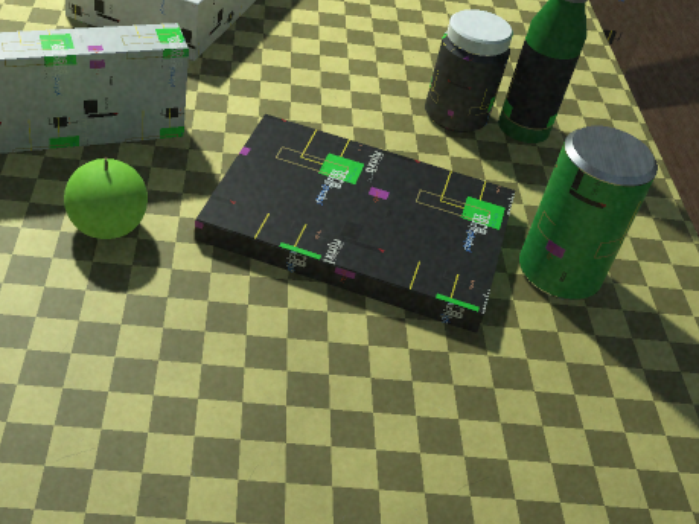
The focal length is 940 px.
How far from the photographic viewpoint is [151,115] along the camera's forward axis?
765 millimetres

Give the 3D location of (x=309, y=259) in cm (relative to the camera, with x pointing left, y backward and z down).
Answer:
(2.9, -68.7, -0.2)

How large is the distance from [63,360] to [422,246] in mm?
275

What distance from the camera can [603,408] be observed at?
0.656 metres

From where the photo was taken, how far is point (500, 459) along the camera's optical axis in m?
0.612

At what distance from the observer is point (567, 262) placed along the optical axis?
27.49 inches

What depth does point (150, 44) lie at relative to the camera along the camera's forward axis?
727 millimetres

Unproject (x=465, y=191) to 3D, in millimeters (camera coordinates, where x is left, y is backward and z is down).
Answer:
(-94, -771, -58)

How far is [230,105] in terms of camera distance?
2.746ft

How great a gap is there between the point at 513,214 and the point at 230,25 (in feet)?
1.162

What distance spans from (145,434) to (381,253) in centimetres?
22.3

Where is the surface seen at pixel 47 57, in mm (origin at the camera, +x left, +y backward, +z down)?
(228, -694, -155)

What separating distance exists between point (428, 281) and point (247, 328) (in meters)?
0.137

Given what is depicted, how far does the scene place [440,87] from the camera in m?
0.838

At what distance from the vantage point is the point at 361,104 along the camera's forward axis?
87.2 cm

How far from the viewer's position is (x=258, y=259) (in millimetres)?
702
